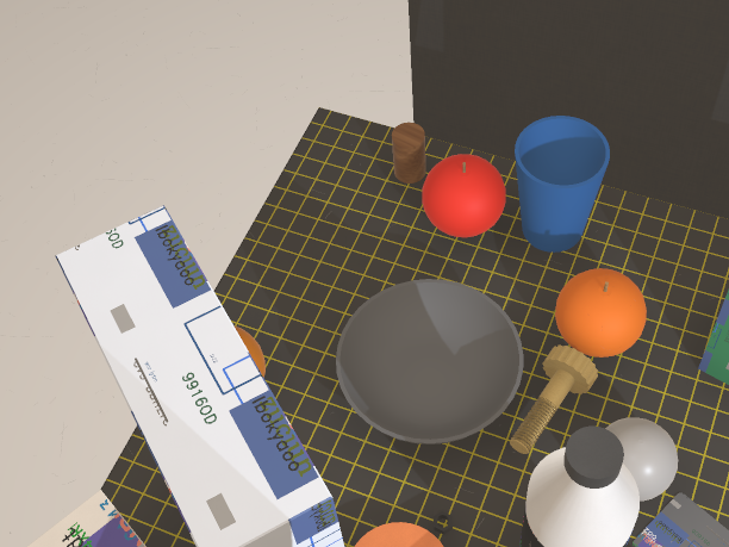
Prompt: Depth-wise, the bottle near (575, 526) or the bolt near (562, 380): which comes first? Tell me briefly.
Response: The bottle.

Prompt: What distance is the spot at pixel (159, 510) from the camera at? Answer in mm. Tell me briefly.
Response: 788 millimetres, roughly.

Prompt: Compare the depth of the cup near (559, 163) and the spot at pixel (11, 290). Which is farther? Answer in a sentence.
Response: It would be the spot at pixel (11, 290).

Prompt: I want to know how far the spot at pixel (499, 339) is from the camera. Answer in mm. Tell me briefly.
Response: 821 millimetres or so.

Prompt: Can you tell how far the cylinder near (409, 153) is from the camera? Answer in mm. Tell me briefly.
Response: Somewhere near 903 millimetres.

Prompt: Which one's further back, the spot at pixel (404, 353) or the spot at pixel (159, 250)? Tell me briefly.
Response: the spot at pixel (404, 353)

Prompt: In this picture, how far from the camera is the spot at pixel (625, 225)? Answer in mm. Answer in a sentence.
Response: That's 897 millimetres.

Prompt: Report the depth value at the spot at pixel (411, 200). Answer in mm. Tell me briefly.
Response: 926 millimetres or so.

